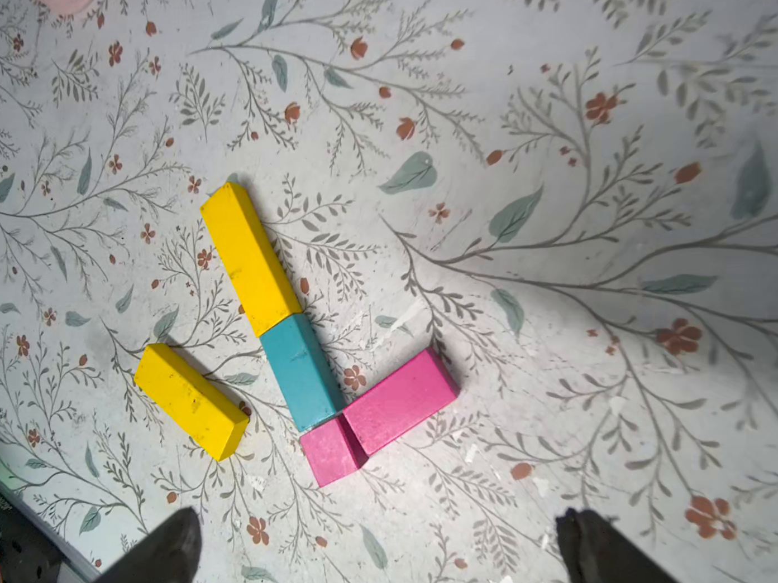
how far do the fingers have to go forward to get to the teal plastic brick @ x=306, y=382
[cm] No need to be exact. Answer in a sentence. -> The approach depth from the fingertips to the teal plastic brick @ x=306, y=382 is about 12 centimetres.
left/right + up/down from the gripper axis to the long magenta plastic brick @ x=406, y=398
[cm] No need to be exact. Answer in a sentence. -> The in-plane displacement from the gripper axis to the long magenta plastic brick @ x=406, y=398 amounts to 1 centimetre to the right and 4 centimetres down.
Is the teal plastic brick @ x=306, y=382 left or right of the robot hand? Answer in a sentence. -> For alignment with the teal plastic brick @ x=306, y=382, the direction of travel is left.
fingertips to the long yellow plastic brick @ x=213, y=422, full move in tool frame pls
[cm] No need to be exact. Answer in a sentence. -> The fingertips will meet the long yellow plastic brick @ x=213, y=422 after a gripper-frame move of 12 centimetres to the left, 8 centimetres down and 13 centimetres forward.
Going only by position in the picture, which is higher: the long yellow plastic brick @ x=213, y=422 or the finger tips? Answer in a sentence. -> The long yellow plastic brick @ x=213, y=422 is higher in the picture.
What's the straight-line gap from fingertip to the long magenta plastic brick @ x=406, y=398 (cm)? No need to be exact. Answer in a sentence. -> The gap between the jaw tips and the long magenta plastic brick @ x=406, y=398 is about 11 centimetres.
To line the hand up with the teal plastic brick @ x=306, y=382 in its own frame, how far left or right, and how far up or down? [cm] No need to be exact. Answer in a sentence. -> In the tool frame, pointing the fingers straight at the teal plastic brick @ x=306, y=382 calls for a shift of 5 centimetres to the left and 4 centimetres down.
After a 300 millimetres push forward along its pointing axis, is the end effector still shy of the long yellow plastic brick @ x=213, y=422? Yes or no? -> no
